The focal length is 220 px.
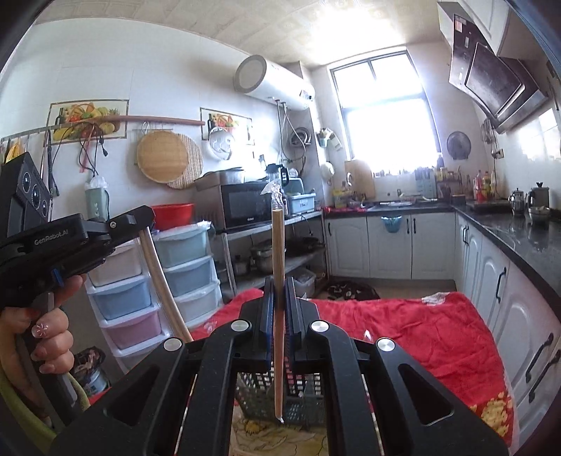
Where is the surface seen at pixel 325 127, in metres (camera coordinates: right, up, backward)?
(0.578, 1.279, -2.411)

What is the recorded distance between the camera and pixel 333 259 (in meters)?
2.09

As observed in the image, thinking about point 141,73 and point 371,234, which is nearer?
point 141,73

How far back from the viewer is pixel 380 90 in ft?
6.52

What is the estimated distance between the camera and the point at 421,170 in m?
1.84

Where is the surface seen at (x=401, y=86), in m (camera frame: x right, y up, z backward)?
(1.453, 1.707, -1.809)

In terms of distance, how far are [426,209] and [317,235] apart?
1072 mm

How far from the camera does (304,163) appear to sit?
7.527 ft

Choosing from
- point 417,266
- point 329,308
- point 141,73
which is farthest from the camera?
point 417,266

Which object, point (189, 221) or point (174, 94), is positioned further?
point (174, 94)

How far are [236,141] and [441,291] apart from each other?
7.119 ft

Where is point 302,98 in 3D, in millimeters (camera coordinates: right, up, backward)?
(250, 1382, -1944)

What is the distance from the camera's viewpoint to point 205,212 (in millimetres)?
1270

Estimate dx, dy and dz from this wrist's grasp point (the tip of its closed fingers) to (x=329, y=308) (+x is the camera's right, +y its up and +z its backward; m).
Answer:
(0.156, -0.202, -0.494)

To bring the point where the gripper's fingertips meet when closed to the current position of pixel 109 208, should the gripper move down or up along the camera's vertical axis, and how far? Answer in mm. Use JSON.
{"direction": "up", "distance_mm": 161}

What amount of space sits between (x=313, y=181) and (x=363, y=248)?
3.030ft

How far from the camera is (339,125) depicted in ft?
7.60

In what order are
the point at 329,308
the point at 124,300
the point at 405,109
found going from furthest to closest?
the point at 405,109 > the point at 124,300 > the point at 329,308

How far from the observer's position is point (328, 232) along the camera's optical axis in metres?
2.06

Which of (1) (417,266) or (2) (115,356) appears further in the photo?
(1) (417,266)

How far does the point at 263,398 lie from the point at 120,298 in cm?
84.5

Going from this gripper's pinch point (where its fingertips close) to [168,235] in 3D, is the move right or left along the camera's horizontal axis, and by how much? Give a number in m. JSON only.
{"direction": "left", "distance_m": 0.510}

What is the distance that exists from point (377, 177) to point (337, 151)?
0.57 meters

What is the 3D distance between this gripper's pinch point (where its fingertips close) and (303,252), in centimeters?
182.5

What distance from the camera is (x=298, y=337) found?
7.6 centimetres

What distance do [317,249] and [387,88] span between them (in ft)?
6.91

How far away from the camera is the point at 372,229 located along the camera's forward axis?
1.78 meters
